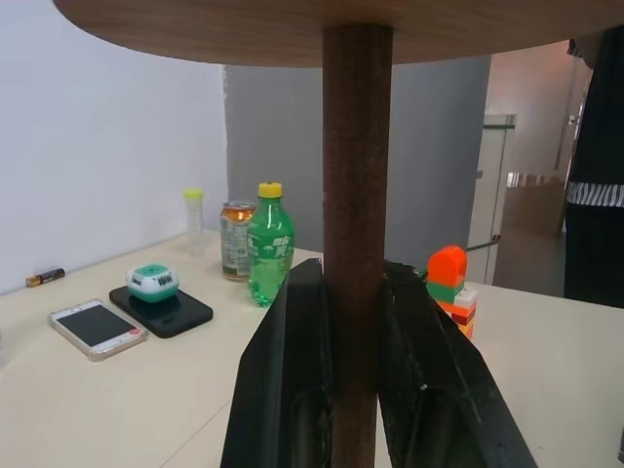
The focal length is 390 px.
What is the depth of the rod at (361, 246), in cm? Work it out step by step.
Real size ≈ 1.2 cm
Edge pixels: (324, 246), (383, 246)
Size in pixels = 383 − 324 = 59 px
Distance from the camera = focal length × real size / size in pixels = 390 × 1.2 / 59 = 7.9 cm
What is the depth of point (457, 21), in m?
0.071
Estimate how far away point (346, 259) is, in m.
0.077
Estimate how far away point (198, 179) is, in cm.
80.7
